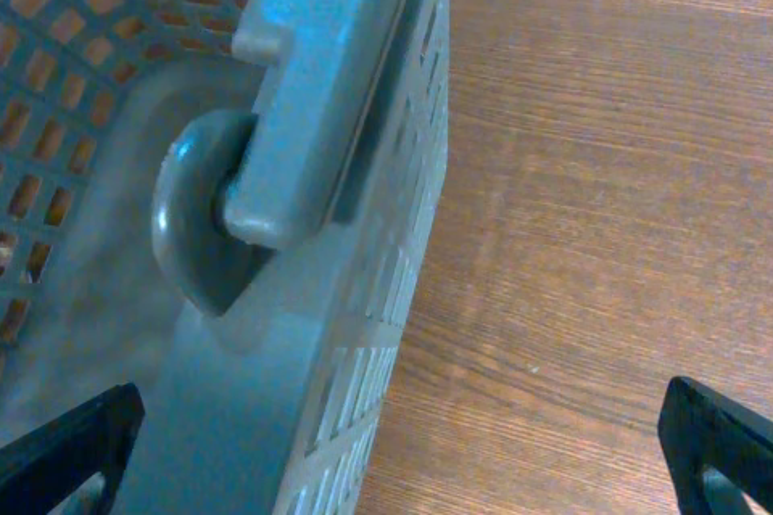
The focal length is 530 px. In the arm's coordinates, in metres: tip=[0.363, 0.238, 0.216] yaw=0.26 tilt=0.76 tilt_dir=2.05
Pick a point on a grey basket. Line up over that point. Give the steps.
Grey basket: at (68, 53)
Spot straight below the gripper: (484, 387)
Offset right in the image: about -0.237 m
Offset up in the image: about 0.190 m
Image right, in the arm's axes = (cos(yaw), sin(yaw)) = (cos(0.26), sin(0.26)) = (0.966, 0.257)
Image up, in the arm's axes = (-sin(yaw), cos(yaw)) = (-0.257, 0.966)
Move = offset right * image right + offset up * image up = -0.237 * (0.966, 0.257) + 0.190 * (-0.257, 0.966) = (-0.278, 0.123) m
Target = tip + move = (0.363, 0.238) + (-0.278, 0.123) = (0.085, 0.361) m
Length of the move = sqrt((-0.278)^2 + 0.123^2) = 0.304 m
Lined up before moving (within 0.02 m)? 0.304 >= 0.02, so no
